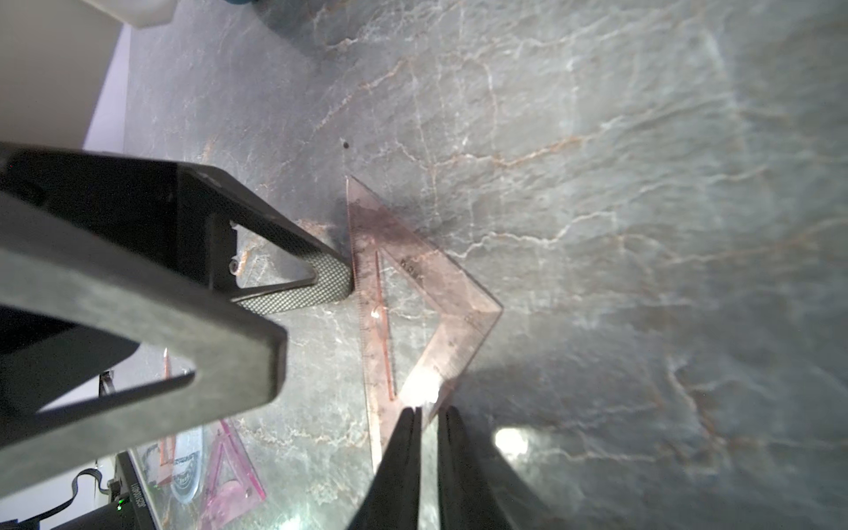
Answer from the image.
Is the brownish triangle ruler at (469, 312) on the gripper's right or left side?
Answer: right
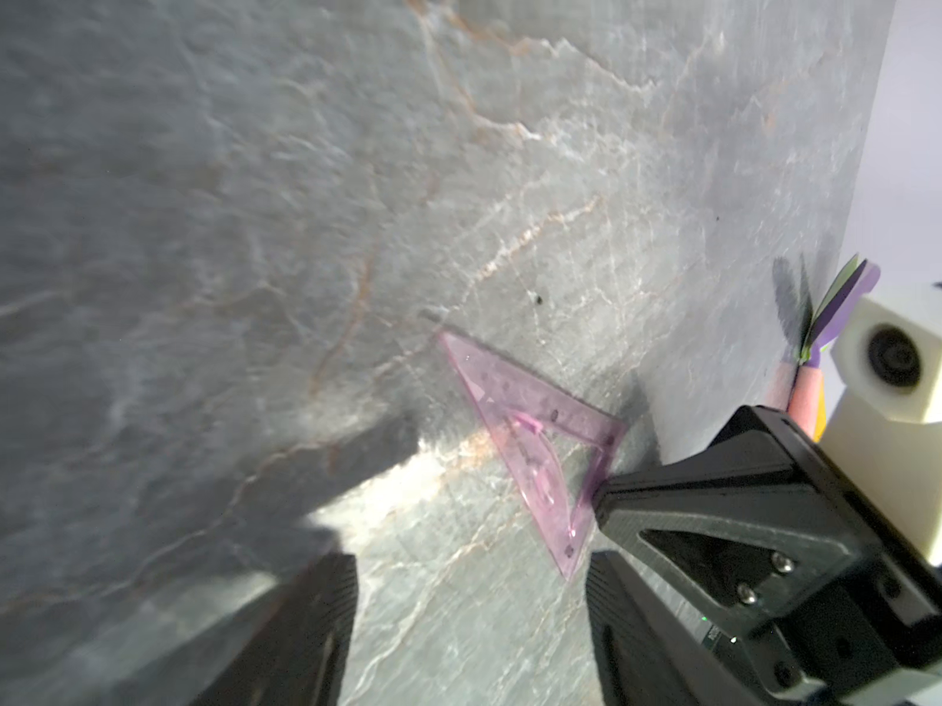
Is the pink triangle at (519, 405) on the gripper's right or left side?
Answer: right
